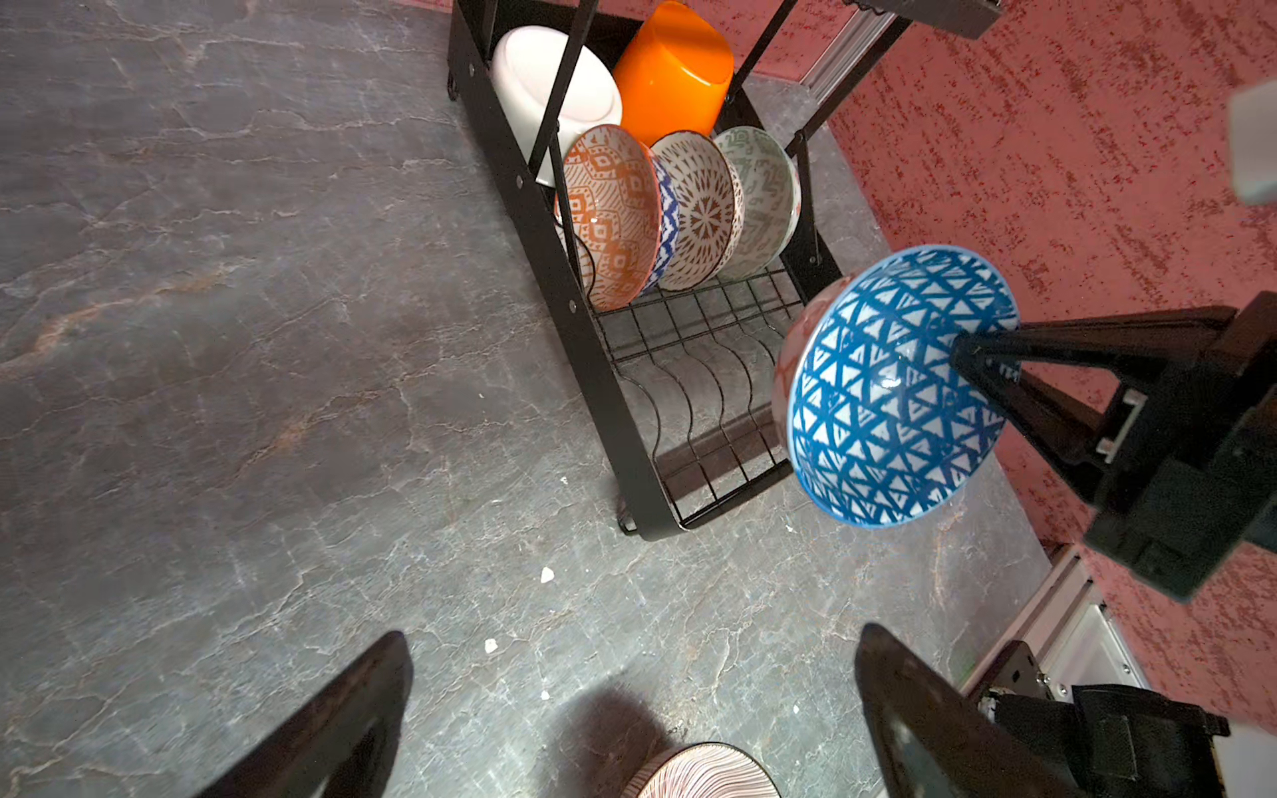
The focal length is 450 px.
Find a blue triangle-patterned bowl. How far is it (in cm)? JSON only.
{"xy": [893, 427], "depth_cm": 23.8}
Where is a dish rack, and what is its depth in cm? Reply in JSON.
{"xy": [671, 361], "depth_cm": 39.6}
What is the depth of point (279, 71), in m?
0.326
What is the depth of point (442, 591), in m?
0.264
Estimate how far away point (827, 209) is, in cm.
60.1
